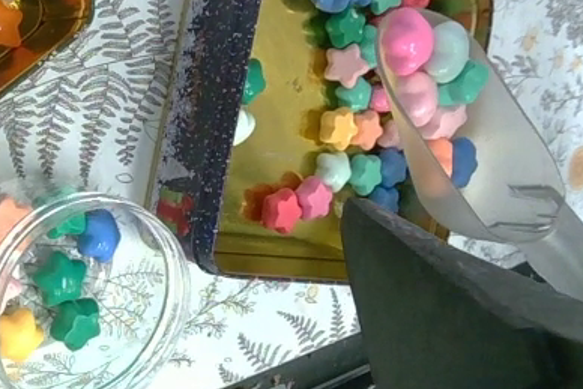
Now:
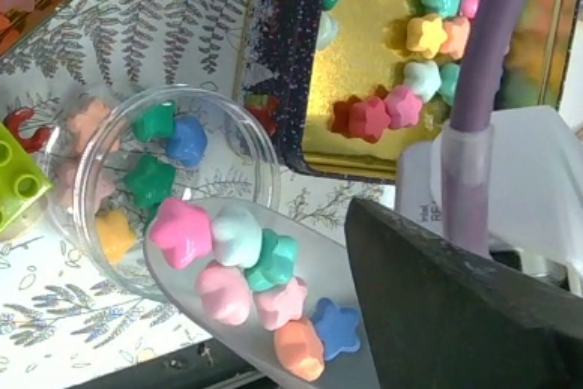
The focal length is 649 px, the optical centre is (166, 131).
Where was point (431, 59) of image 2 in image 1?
[343, 150]
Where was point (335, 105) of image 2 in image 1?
[250, 194]
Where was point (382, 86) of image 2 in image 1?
[295, 174]
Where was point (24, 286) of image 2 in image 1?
out of view
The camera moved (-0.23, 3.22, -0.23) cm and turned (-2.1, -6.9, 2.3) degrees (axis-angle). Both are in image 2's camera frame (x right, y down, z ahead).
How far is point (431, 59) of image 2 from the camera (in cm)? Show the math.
Match in image 1: (343, 150)
Lens distortion: small
Without the rotation = (343, 150) rotated by (2.1, 6.9, -2.3) degrees = (430, 117)
Disparity in y = 117 - 59 = 58 px
Pixels from centre = 117 - 131 = -14 px
Depth = (focal length · move down - pixels from centre · move ahead) / disparity = (649 · 3.22 - (-14) · (-0.23)) / 58 = (2089.78 - 3.22) / 58 = 2086.56 / 58 = 36.0 cm
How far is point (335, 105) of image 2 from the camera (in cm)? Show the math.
Match in image 1: (250, 194)
Lens distortion: small
Without the rotation = (250, 194) rotated by (2.1, 6.9, -2.3) degrees = (333, 166)
Disparity in y = 166 - 105 = 61 px
Pixels from centre = 166 - 131 = 35 px
Depth = (focal length · move down - pixels from centre · move ahead) / disparity = (649 · 3.22 - 35 · (-0.23)) / 61 = (2089.78 - (-8.05)) / 61 = 2097.83 / 61 = 34.4 cm
